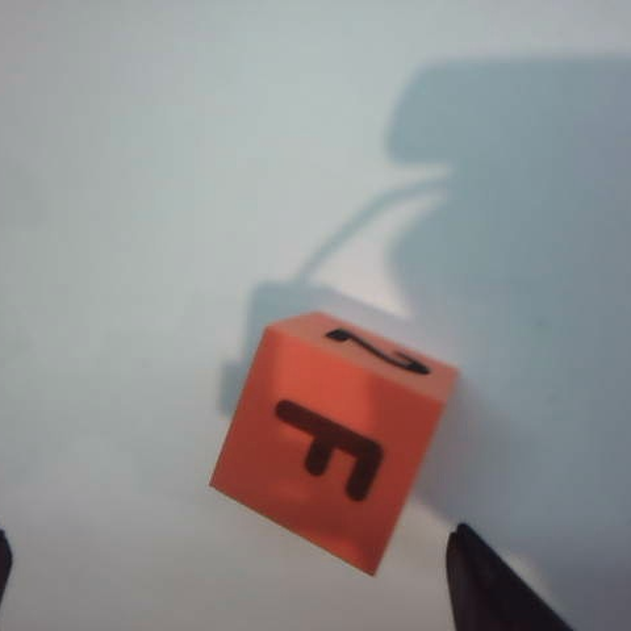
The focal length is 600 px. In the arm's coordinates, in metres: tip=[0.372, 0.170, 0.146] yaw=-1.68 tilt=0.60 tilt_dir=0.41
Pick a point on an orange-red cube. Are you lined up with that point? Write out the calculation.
Orange-red cube: at (333, 442)
Where the gripper would land if it went straight down: (331, 449)
Gap right in the picture: about 0.000 m
Gap up in the picture: about 0.002 m
Picture right, in the arm's axes = (cos(yaw), sin(yaw)) = (cos(-1.68), sin(-1.68)) = (-0.109, -0.994)
Picture up, in the arm's axes = (-sin(yaw), cos(yaw)) = (0.994, -0.109)
Move = gap right * picture right + gap up * picture up = 0.000 * (-0.109, -0.994) + 0.002 * (0.994, -0.109) = (0.002, 0.000) m
Target = tip + move = (0.372, 0.170) + (0.002, 0.000) = (0.374, 0.170) m
Length of the move = sqrt(0.002^2 + 0.000^2) = 0.002 m
Lined up (within 0.02 m)? 0.002 < 0.02, so yes
